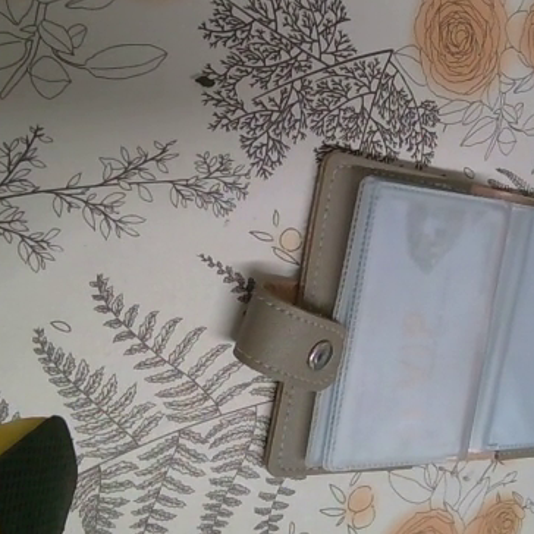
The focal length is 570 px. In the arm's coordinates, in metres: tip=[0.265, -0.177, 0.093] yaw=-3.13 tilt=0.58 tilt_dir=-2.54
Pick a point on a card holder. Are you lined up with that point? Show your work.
Card holder: pixel (429, 330)
Going straight down, the gripper lands at: (187, 320)
Gap right in the image ≈ 0.080 m
Gap up in the image ≈ -0.014 m
Image right, in the arm's axes = (cos(yaw), sin(yaw)) = (cos(-3.13), sin(-3.13)) = (-1.000, -0.012)
Image up, in the arm's axes = (-sin(yaw), cos(yaw)) = (0.012, -1.000)
Move = gap right × image right + gap up × image up = 0.080 × (-1.000, -0.012) + (-0.014) × (0.012, -1.000) = (-0.080, 0.013) m
Target = tip + move = (0.265, -0.177) + (-0.080, 0.013) = (0.185, -0.164) m
Length of the move = √((-0.080)² + 0.013²) = 0.081 m
Lined up (within 0.02 m)? 0.081 ≥ 0.02, so no
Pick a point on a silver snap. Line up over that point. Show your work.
Silver snap: pixel (322, 352)
Going straight down, the gripper lands at: (187, 320)
Gap right in the image ≈ 0.037 m
Gap up in the image ≈ -0.013 m
Image right, in the arm's axes = (cos(yaw), sin(yaw)) = (cos(-3.13), sin(-3.13)) = (-1.000, -0.012)
Image up, in the arm's axes = (-sin(yaw), cos(yaw)) = (0.012, -1.000)
Move = gap right × image right + gap up × image up = 0.037 × (-1.000, -0.012) + (-0.013) × (0.012, -1.000) = (-0.037, 0.013) m
Target = tip + move = (0.265, -0.177) + (-0.037, 0.013) = (0.228, -0.164) m
Length of the move = √((-0.037)² + 0.013²) = 0.039 m
Already lined up (within 0.02 m)? 0.039 ≥ 0.02, so no
